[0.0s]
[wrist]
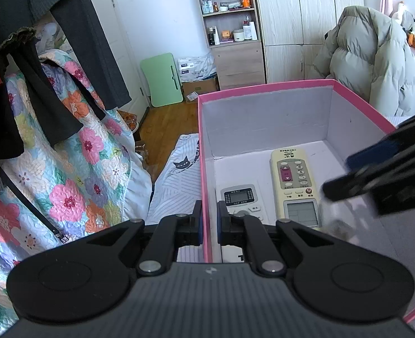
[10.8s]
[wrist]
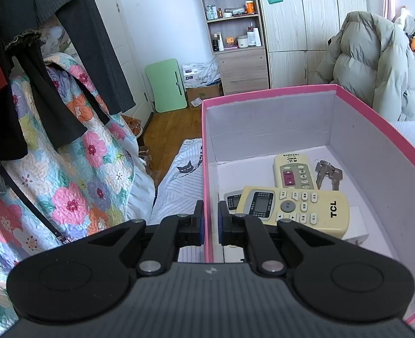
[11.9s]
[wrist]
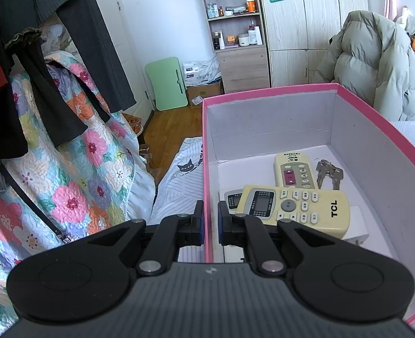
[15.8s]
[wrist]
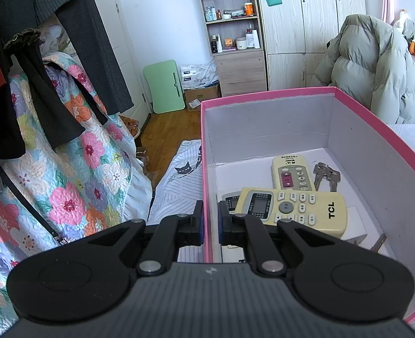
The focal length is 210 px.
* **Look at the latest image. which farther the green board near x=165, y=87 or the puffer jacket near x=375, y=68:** The green board.
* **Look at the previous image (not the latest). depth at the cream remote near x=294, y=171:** 26.0 cm.
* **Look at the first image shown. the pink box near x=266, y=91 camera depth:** 25.7 cm.
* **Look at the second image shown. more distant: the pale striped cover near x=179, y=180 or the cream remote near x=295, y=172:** The pale striped cover.
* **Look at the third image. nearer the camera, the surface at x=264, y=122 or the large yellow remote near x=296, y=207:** The large yellow remote near x=296, y=207.
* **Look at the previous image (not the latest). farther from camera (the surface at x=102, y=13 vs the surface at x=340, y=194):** The surface at x=102, y=13.
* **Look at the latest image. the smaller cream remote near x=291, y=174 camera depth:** 26.2 cm.
